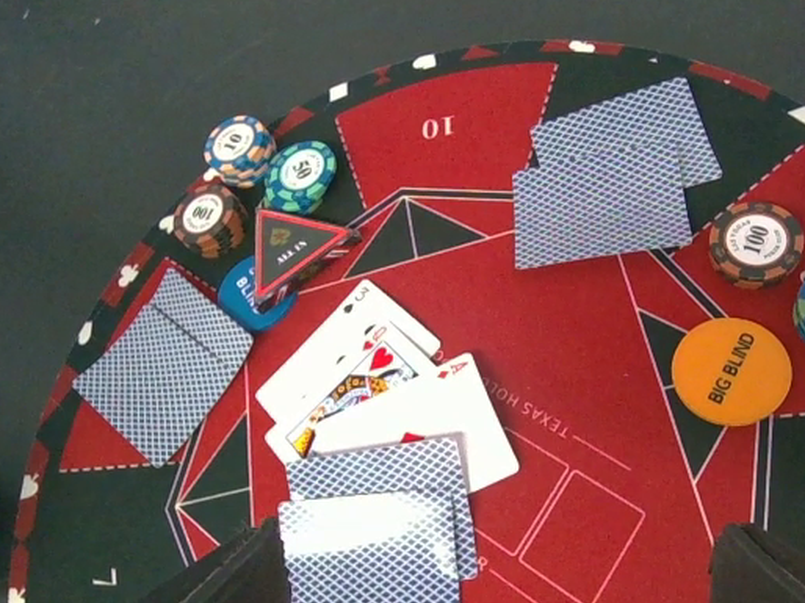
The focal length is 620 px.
Nearest to the fingers out of the playing card at 370,558 and the face-up card at 367,307?
Answer:
The playing card.
